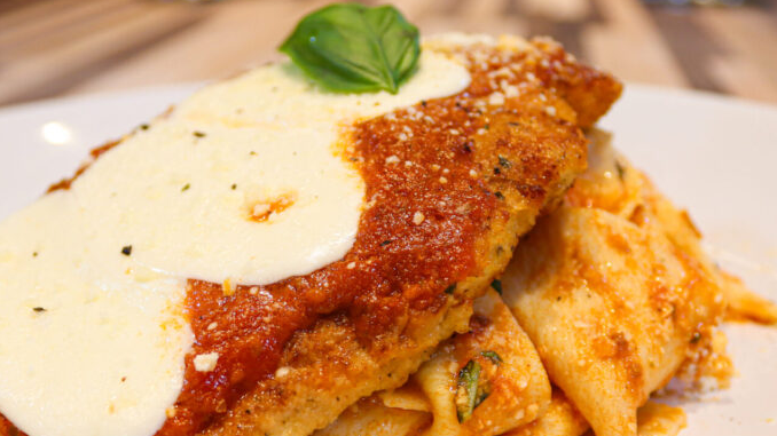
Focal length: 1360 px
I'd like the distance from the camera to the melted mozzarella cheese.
28.1 centimetres
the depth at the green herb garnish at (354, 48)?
31.6 centimetres
